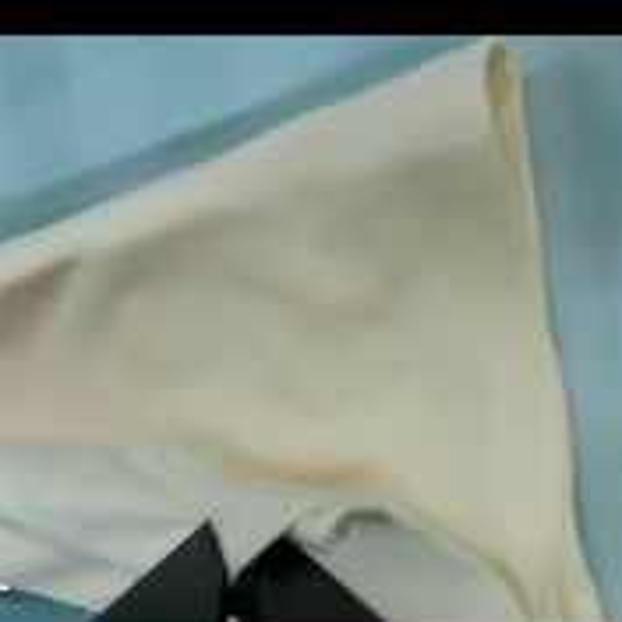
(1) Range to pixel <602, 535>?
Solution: approx. 0.218 meters
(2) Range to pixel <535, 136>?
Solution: approx. 0.207 meters
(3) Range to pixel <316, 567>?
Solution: approx. 0.156 meters
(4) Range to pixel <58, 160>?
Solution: approx. 0.318 meters
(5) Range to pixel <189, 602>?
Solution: approx. 0.136 meters
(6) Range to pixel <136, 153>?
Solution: approx. 0.290 meters
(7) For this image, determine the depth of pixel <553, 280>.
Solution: approx. 0.212 meters
